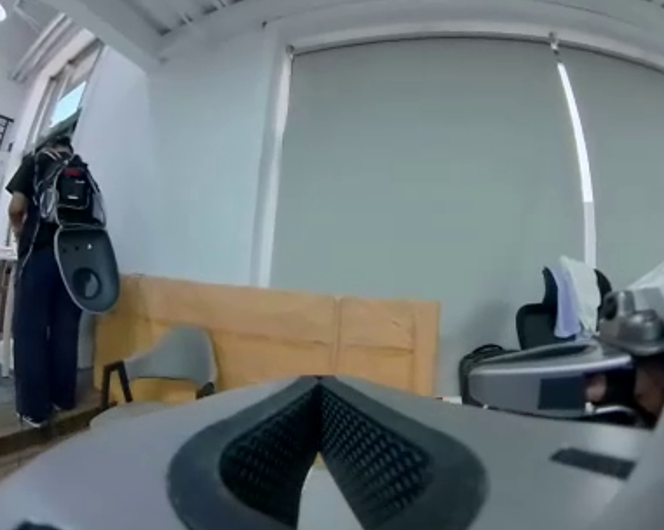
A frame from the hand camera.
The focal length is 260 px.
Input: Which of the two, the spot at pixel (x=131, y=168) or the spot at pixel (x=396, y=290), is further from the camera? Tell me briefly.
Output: The spot at pixel (x=131, y=168).
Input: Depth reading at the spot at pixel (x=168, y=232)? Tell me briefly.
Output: Somewhere near 1.36 metres.
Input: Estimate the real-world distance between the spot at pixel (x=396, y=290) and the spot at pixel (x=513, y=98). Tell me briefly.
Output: They're about 1.27 metres apart.
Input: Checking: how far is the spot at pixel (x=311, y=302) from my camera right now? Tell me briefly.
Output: The depth is 1.12 metres.
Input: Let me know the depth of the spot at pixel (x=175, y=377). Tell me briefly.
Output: About 1.10 metres from the camera.
